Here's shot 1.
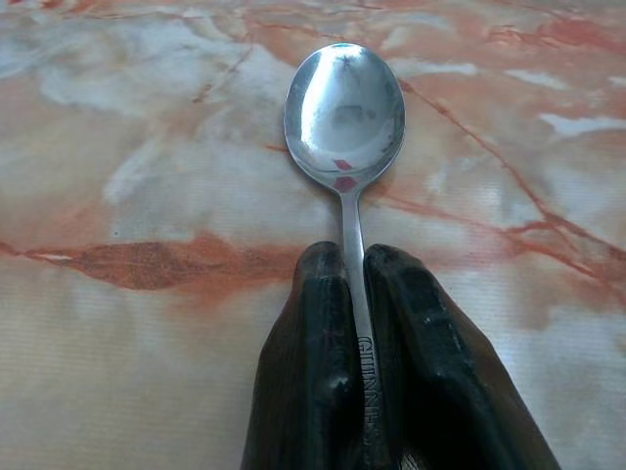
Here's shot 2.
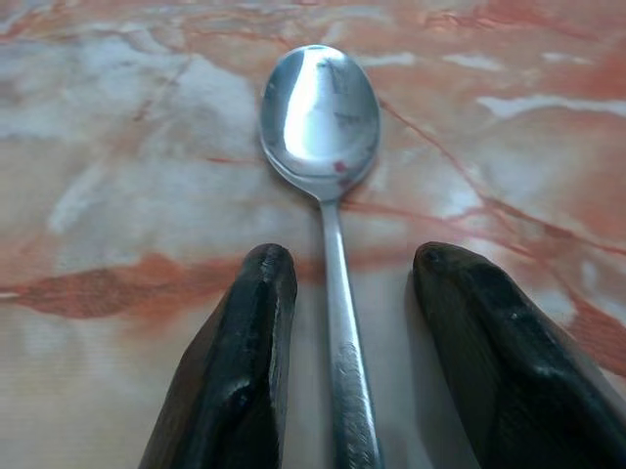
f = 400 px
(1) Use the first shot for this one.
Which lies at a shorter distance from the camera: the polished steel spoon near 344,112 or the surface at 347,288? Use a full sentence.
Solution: Of the polished steel spoon near 344,112 and the surface at 347,288, nearest the camera position is the surface at 347,288.
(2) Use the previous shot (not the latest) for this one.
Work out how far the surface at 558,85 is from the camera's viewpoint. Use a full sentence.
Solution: The image puts the surface at 558,85 at a depth of 6.3 inches.
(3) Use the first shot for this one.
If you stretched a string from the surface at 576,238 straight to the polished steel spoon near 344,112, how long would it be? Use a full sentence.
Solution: The surface at 576,238 and the polished steel spoon near 344,112 sit about 3.3 inches from each other.
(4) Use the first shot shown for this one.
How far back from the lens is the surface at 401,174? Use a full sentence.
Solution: The camera's distance to the surface at 401,174 comes out to 5.1 inches.
